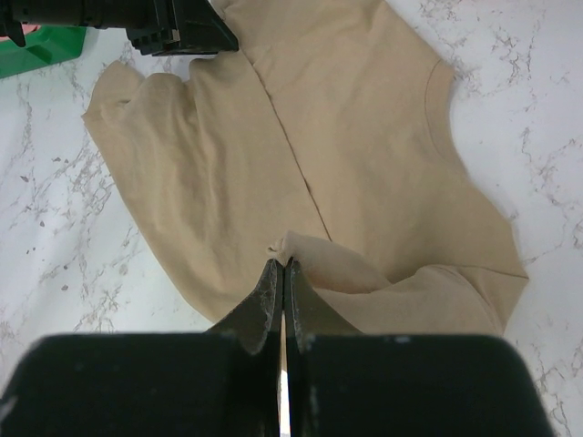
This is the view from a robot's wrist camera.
Between the surface at x=162, y=174 and the surface at x=447, y=96, which is further from where the shot was taken? Tell me briefly.
My answer is the surface at x=162, y=174.
What's the camera depth reading for the surface at x=400, y=217? Tell me briefly.
The surface at x=400, y=217 sits about 30.1 cm away.
If you stretched a string from the surface at x=360, y=174 straight to the surface at x=379, y=231, how long would it be? Tell me briefly.
Estimated: 5.6 cm.
So how far away from us is the surface at x=360, y=174 in this picture? Tell me briefly.
I'd estimate 32.3 cm.
I wonder if the surface at x=379, y=231 is further away from the camera than the surface at x=176, y=231. Answer yes or no.
No.
Distance of the surface at x=418, y=238 from the lens? Tell me briefly.
Estimated at 29.0 cm.
